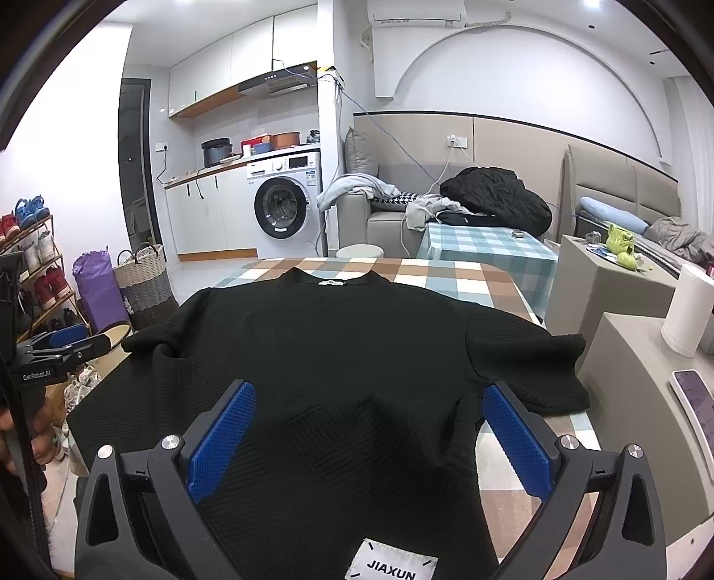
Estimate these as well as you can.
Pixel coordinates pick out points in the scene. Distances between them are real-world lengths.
Please determine how far apart the point at (311, 147) and the point at (272, 212) are. Round it.
=> 0.7 m
So is the point at (220, 182) further from the camera than 5.2 m, would you say?
=> No
I'd like to know the distance between the point at (394, 162) and the point at (242, 229). Round it.
=> 1.8 m
What depth would a depth sensor at the camera report for the point at (394, 162)? Round it.
=> 2.8 m
Which is nearer in depth, the point at (242, 229) or the point at (441, 195)?
=> The point at (441, 195)
I need to know which of the point at (406, 190) and the point at (311, 147) is farther from the camera.
=> The point at (406, 190)
The point at (272, 212): less than 6 m from camera?
=> Yes
Estimate the true distance between the point at (406, 190) and the point at (441, 195). Round it.
=> 0.8 m
